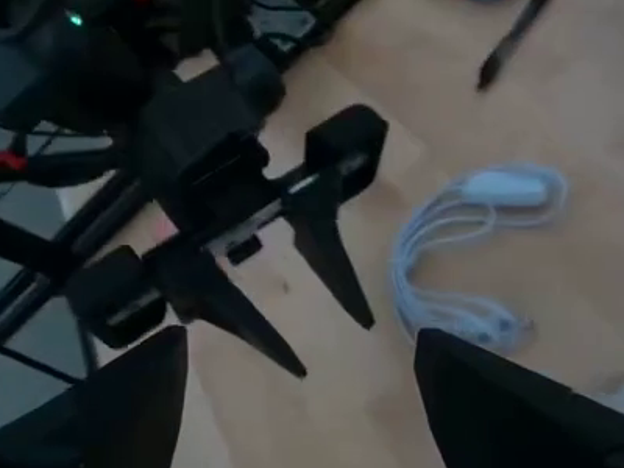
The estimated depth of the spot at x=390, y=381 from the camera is 402 mm.
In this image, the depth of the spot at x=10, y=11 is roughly 244 mm.
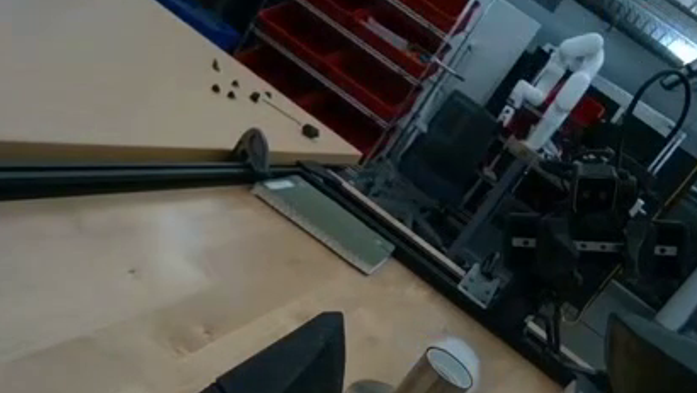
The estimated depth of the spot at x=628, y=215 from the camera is 562 mm.
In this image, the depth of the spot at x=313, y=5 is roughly 3645 mm.
